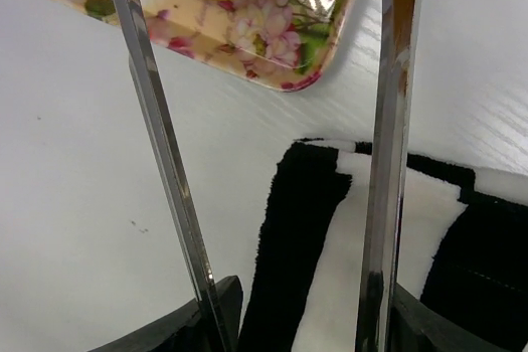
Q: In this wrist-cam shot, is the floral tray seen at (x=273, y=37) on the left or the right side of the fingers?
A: Left
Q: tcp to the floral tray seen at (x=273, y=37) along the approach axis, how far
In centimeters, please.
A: 11 centimeters
